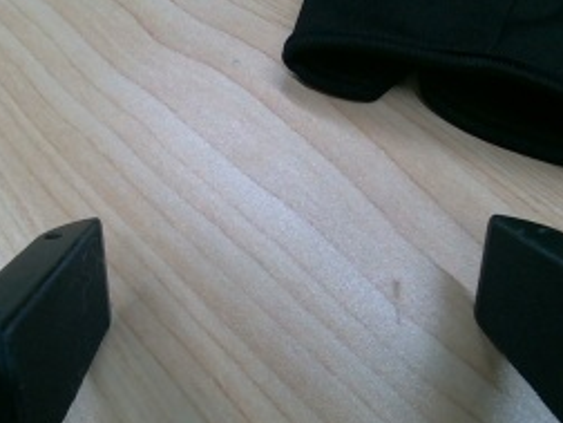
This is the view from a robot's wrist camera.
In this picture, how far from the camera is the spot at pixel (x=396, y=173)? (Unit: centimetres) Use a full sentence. Relative to the camera, the spot at pixel (x=396, y=173) sits at a depth of 12 centimetres.
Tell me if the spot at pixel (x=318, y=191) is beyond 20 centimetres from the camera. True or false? false
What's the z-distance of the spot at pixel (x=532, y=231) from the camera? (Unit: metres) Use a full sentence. From the viewpoint of this photo, the spot at pixel (x=532, y=231) is 0.08 metres away.
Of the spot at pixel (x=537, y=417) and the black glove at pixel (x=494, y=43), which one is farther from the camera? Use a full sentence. When the black glove at pixel (x=494, y=43) and the spot at pixel (x=537, y=417) are compared by camera distance, the farther is the black glove at pixel (x=494, y=43).
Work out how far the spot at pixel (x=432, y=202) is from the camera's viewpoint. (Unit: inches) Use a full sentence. The range from the camera to the spot at pixel (x=432, y=202) is 5 inches.
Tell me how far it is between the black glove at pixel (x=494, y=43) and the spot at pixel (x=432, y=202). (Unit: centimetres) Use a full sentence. The black glove at pixel (x=494, y=43) and the spot at pixel (x=432, y=202) sit about 4 centimetres from each other.
